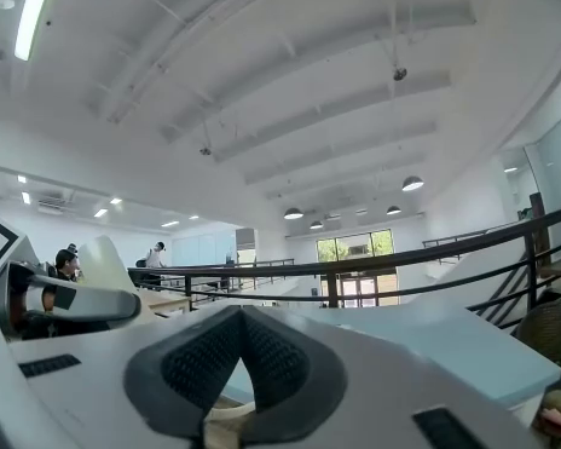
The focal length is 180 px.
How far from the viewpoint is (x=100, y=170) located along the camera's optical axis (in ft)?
7.597

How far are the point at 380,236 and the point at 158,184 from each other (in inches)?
319.61

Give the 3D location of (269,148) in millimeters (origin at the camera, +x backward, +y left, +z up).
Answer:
(-4543, 260, 1993)

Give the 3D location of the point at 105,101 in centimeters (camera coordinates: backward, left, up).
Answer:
(-171.8, 272.2, 200.4)

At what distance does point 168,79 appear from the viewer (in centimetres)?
196.4

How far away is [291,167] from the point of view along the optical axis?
529.4cm

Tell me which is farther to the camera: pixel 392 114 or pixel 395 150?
pixel 395 150

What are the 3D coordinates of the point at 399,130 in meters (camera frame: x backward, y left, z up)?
(-4.122, -3.171, 2.348)

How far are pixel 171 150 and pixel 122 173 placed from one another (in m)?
1.253

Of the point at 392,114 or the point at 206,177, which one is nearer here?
the point at 392,114

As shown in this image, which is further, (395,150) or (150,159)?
(395,150)

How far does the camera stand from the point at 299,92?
9.709ft

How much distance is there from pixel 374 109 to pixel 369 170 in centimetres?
246.6

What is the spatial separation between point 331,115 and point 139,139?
4.065 meters

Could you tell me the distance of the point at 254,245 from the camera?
6579mm

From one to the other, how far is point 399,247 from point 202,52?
344.55 inches

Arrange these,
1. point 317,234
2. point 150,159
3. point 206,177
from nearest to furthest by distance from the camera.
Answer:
1. point 150,159
2. point 206,177
3. point 317,234

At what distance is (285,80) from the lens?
103.88 inches

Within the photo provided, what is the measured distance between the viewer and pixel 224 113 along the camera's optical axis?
3.104 m

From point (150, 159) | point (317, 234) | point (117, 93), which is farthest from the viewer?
point (317, 234)

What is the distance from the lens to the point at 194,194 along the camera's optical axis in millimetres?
4348

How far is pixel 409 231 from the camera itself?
7.141m

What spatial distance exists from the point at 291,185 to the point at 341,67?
4231 millimetres
